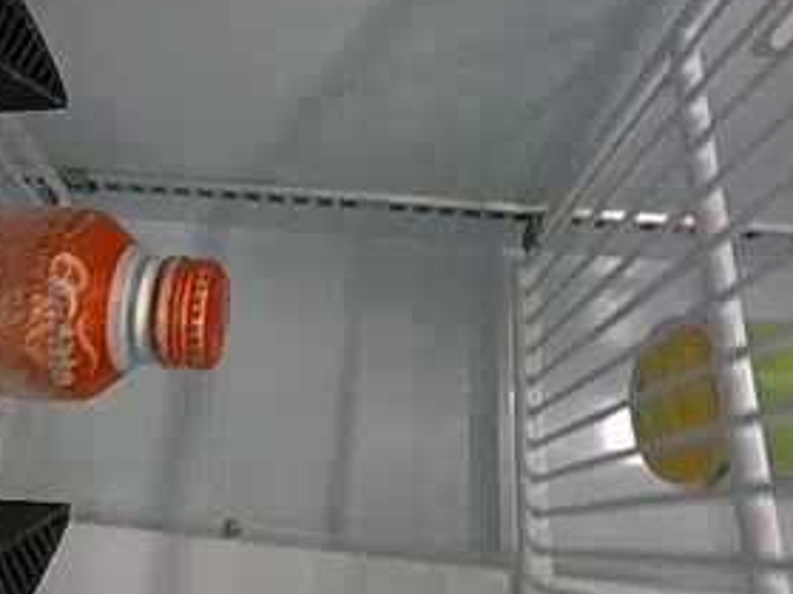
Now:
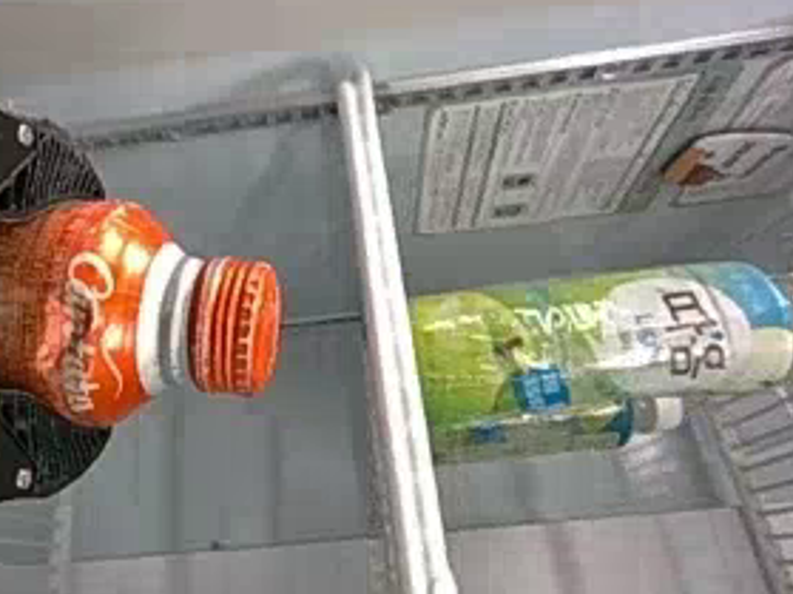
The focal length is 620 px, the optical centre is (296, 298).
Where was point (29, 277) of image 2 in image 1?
moved
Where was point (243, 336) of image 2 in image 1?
moved
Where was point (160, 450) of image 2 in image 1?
hidden
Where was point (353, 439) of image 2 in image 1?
[474, 403]
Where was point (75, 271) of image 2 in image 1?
moved
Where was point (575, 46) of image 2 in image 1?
out of view
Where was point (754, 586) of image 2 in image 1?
out of view
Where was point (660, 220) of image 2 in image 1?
out of view
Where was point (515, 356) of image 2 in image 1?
out of view
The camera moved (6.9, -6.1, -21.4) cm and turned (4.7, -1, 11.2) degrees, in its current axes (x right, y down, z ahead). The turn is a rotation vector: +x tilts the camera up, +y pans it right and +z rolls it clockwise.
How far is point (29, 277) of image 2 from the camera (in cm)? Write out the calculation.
In image 1: it moved, so can't triangulate
Depth: about 14.0 cm
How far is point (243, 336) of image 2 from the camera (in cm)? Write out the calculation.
In image 1: it moved, so can't triangulate
Depth: about 14.1 cm
